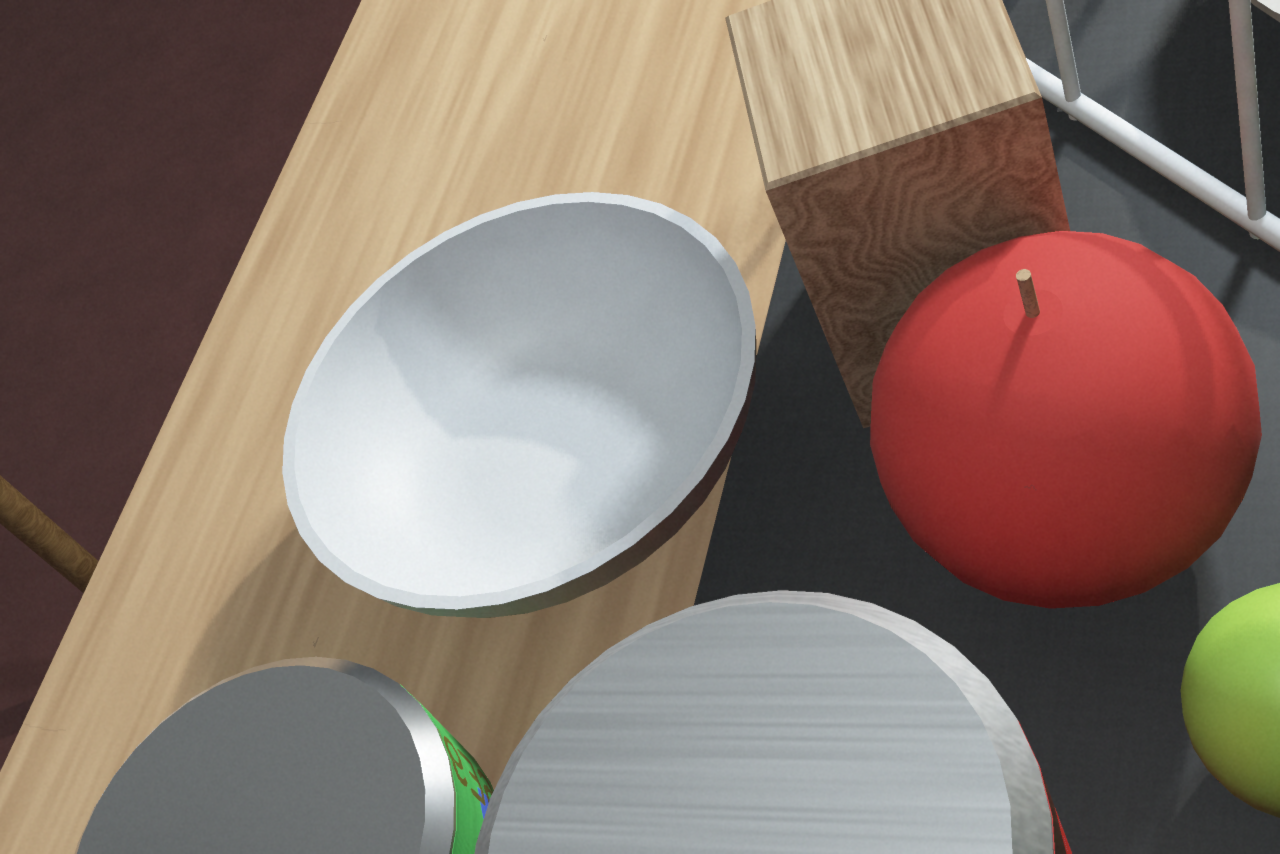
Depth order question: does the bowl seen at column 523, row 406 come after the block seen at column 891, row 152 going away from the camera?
yes

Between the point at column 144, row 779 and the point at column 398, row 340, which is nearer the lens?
The nearer one is the point at column 144, row 779.

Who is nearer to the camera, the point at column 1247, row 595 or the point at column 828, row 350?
The point at column 1247, row 595, it seems.

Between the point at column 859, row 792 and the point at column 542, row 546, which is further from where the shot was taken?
The point at column 542, row 546, by depth.

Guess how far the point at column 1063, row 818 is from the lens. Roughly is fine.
Estimated at 30 cm.

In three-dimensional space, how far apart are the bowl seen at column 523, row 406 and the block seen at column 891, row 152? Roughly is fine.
My estimate is 13 cm.

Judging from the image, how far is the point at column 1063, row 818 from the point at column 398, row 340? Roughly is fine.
Approximately 19 cm.

